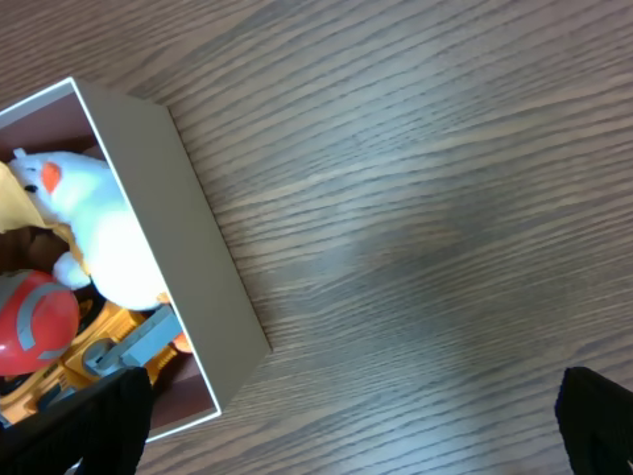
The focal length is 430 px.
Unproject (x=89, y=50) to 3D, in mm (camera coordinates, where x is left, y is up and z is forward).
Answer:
(163, 134, 318)

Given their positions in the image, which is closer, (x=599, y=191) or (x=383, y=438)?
(x=599, y=191)

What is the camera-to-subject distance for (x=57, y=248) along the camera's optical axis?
30.5cm

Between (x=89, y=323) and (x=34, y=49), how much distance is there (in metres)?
0.207

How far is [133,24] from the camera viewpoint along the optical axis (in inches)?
12.16

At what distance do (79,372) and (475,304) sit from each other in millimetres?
254

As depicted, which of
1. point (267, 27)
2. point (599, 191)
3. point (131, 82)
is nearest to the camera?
point (599, 191)

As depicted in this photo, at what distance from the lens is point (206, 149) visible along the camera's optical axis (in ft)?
1.015

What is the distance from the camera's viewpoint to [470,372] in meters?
0.292

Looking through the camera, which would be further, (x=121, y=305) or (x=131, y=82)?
(x=131, y=82)

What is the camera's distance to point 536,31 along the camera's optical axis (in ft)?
0.846

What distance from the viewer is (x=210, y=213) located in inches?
12.24

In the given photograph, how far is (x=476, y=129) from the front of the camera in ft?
0.892

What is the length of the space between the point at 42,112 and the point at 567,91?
0.311m

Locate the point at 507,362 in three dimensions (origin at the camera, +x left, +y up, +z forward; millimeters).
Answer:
(-132, -86, 286)

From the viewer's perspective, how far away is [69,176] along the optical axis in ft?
0.878

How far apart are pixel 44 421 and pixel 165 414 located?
20.8 centimetres

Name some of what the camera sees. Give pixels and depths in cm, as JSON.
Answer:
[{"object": "container", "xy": [195, 238], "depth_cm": 27.6}]
